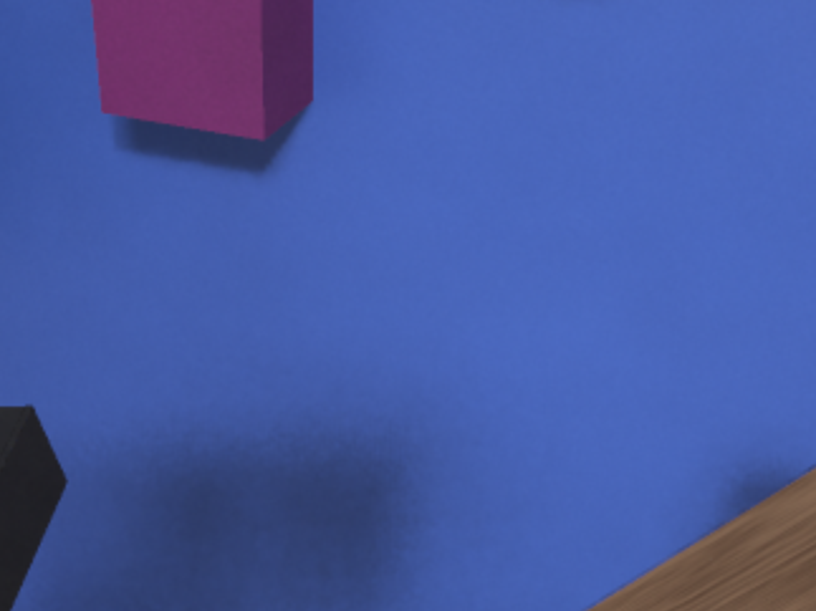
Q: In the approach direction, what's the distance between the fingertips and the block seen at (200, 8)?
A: 0.105 m
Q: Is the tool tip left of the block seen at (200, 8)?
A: no
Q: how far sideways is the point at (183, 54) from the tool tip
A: 0.070 m left
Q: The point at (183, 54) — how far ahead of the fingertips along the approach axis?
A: 0.104 m
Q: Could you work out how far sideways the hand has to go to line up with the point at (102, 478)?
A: 0.115 m left
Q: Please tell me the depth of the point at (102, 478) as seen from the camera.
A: 0.275 m
